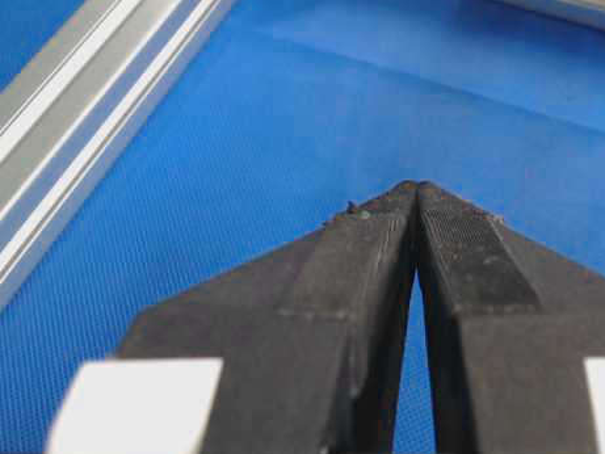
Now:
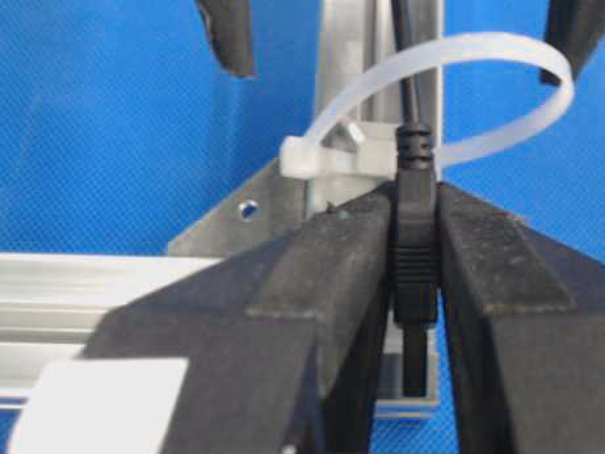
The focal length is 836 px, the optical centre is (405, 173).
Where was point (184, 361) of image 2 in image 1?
on the gripper
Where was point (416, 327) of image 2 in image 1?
moved
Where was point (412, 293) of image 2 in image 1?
moved
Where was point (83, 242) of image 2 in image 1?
out of view
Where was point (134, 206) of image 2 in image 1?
out of view
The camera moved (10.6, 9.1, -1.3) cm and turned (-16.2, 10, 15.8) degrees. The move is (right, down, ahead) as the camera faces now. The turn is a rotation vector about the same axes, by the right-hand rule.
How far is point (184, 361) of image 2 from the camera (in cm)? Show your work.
Same point in image 1: it moves with the camera, so can't triangulate
Estimated depth ≈ 7.0 cm
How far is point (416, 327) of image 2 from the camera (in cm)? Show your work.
Same point in image 1: it moved, so can't triangulate
Estimated depth ≈ 14.7 cm
